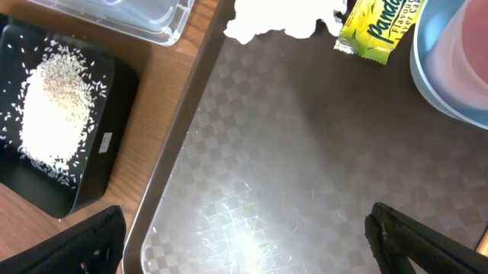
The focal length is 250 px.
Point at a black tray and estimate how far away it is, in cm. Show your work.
Position in the image: (59, 199)
Edge pixels: (23, 197), (73, 37)
Apparent span = √((73 - 23)² + (197 - 37)²) = 168 px
Physical span ≈ 19.9 cm
Distance from the camera = focal length · physical span / apparent span = 250 · 19.9 / 168 = 29.6 cm
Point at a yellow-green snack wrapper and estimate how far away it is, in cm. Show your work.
Position in the image: (380, 21)
Edge pixels: (350, 13), (404, 33)
Apparent span = √((404 - 350)² + (33 - 13)²) = 58 px
Physical span ≈ 4.6 cm
Distance from the camera = focal length · physical span / apparent span = 250 · 4.6 / 58 = 19.8 cm
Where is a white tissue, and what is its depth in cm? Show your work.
Position in the image: (263, 15)
Edge pixels: (229, 22), (341, 22)
Apparent span = 341 - 229 = 112 px
Physical span ≈ 9.2 cm
Distance from the camera = focal length · physical span / apparent span = 250 · 9.2 / 112 = 20.5 cm
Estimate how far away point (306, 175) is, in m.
0.22
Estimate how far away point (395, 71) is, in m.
0.20
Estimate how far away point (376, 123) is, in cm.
20.3
